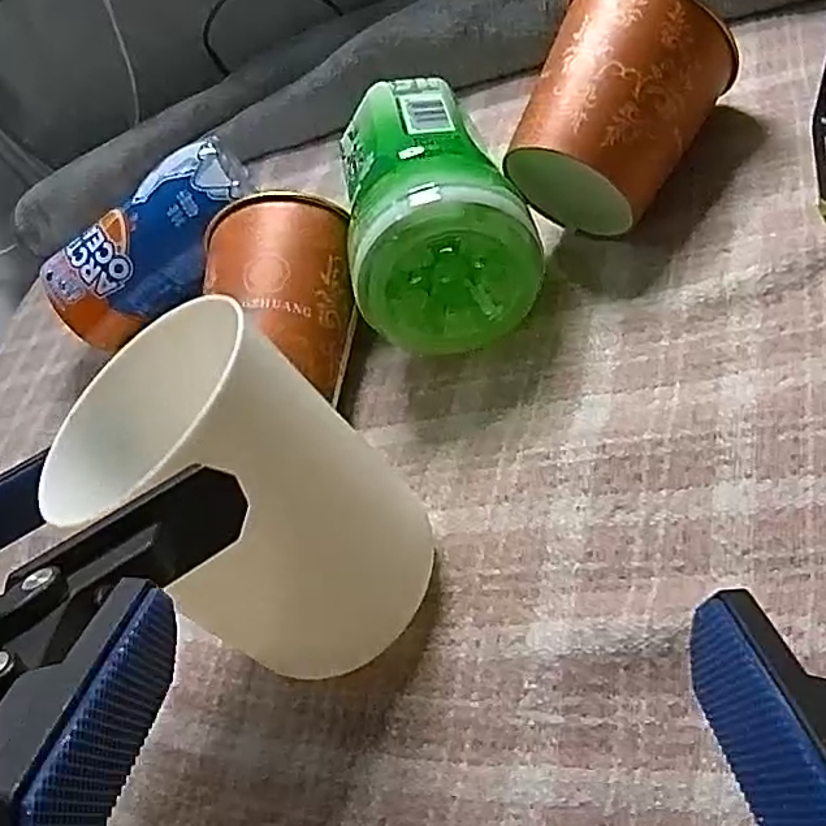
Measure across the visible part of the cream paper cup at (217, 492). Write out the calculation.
Actual span: about 11.4 cm
Edges: (102, 369), (375, 659)
Span in pixels = sqrt((375 - 102)^2 + (659 - 369)^2) = 398 px
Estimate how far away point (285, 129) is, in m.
0.466
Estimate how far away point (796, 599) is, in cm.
17.2
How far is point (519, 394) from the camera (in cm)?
26.4
